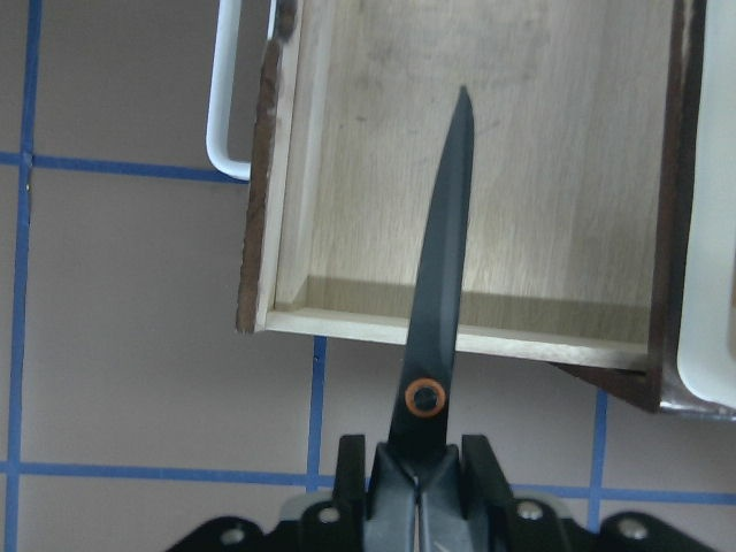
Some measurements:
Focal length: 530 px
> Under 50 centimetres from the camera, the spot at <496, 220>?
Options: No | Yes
Yes
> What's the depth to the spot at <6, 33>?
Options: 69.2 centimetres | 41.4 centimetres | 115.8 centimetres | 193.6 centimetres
41.4 centimetres
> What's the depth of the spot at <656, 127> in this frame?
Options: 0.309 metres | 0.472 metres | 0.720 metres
0.309 metres
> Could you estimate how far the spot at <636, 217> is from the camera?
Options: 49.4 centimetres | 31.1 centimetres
31.1 centimetres
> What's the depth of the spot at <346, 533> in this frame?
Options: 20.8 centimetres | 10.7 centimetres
10.7 centimetres
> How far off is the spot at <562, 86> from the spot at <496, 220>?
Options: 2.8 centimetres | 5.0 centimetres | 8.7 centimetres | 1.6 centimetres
8.7 centimetres
